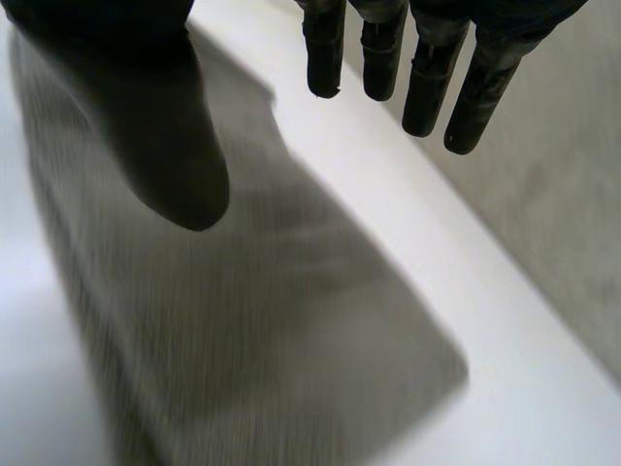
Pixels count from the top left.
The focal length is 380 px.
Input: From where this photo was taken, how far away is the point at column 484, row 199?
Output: I'd estimate 63.7 centimetres.
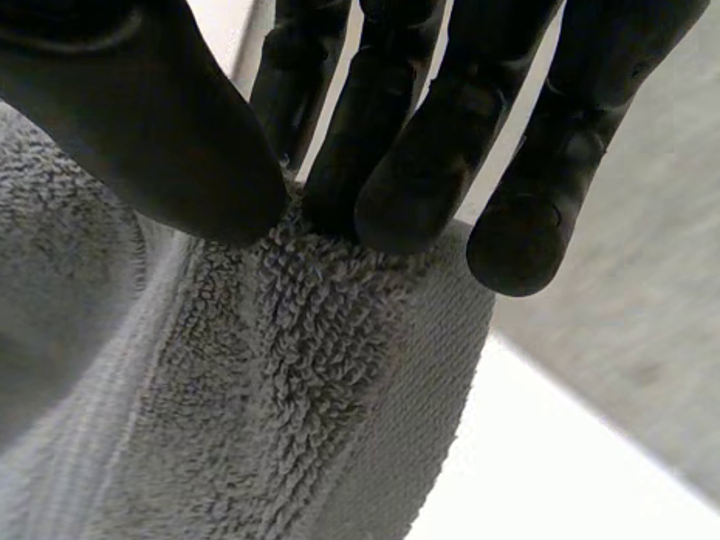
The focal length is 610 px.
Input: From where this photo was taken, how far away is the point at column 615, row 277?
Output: I'd estimate 67.4 centimetres.
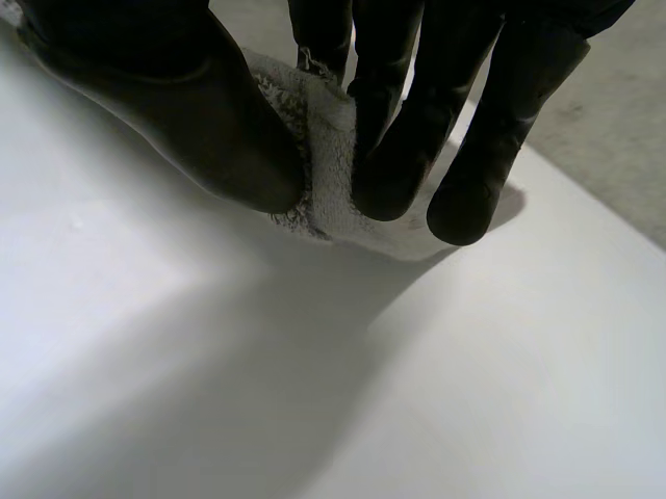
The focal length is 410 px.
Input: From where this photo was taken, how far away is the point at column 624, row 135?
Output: I'd estimate 54.5 centimetres.
